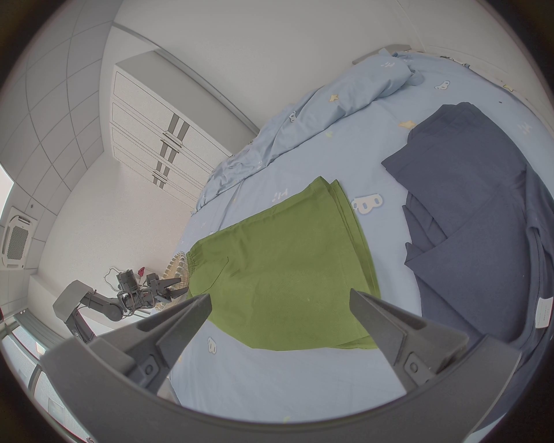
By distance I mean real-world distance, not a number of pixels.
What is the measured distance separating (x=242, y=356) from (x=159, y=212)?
3.090 meters

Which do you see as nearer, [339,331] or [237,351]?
[339,331]

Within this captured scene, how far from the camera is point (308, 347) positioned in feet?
0.433

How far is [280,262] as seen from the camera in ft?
0.820

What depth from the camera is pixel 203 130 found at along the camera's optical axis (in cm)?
108.8

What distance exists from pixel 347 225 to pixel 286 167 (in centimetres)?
31.4

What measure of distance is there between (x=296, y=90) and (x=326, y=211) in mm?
1454

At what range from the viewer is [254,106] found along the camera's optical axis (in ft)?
4.253

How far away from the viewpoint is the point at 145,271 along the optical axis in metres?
2.337

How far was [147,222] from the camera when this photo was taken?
237.8cm

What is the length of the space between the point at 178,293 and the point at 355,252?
540 mm

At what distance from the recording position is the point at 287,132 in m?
0.501

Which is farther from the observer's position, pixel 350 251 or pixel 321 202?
pixel 321 202

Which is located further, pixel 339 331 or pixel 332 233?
pixel 332 233

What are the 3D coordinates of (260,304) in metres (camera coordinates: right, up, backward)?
(-0.021, -0.115, -0.191)

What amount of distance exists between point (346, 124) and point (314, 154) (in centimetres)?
13.7

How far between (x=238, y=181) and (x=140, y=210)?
9.094 ft

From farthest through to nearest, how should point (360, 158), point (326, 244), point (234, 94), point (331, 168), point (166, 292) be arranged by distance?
point (234, 94)
point (166, 292)
point (331, 168)
point (360, 158)
point (326, 244)

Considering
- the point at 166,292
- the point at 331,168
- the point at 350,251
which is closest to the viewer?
the point at 350,251

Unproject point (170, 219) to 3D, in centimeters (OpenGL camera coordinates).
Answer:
(-206.1, 4.5, -253.3)

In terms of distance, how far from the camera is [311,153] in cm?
40.0

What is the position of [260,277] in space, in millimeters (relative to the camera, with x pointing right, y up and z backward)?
(-23, -85, -221)

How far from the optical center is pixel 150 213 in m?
2.332
